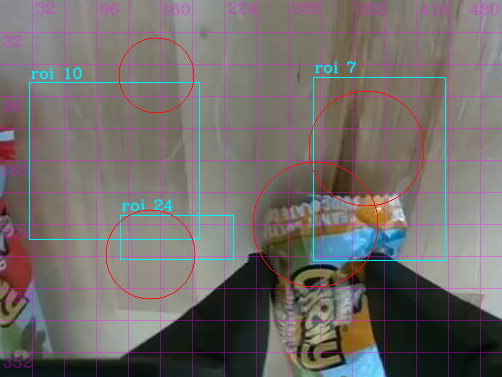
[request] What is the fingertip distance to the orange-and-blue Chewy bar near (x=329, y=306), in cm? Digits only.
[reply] 1.2
